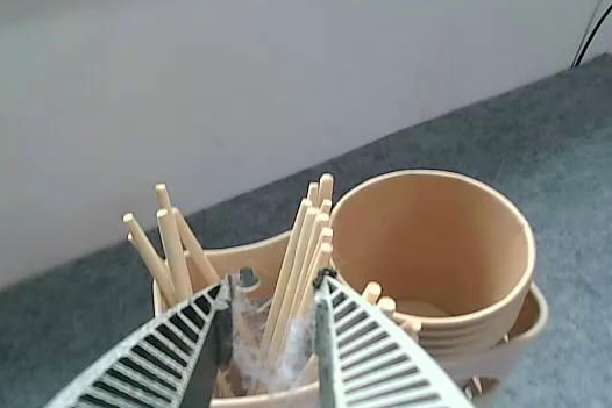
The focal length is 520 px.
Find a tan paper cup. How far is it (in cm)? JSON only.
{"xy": [447, 245], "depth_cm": 23.5}
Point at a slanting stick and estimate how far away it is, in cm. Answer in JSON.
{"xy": [136, 236], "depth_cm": 20.4}
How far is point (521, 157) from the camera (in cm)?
49.7
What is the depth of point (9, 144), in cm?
37.1
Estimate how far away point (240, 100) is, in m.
0.434
